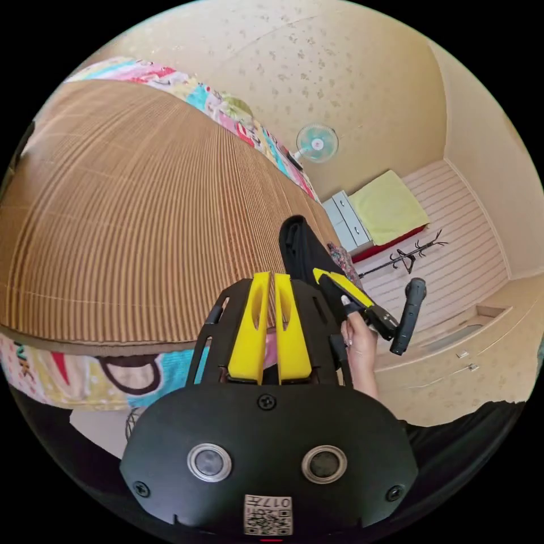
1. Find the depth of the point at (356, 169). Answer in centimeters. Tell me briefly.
Close to 181.0 cm.
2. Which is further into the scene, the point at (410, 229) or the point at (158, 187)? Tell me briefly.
The point at (410, 229), I'd say.
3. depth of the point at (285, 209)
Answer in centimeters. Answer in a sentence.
The depth is 63.8 cm.
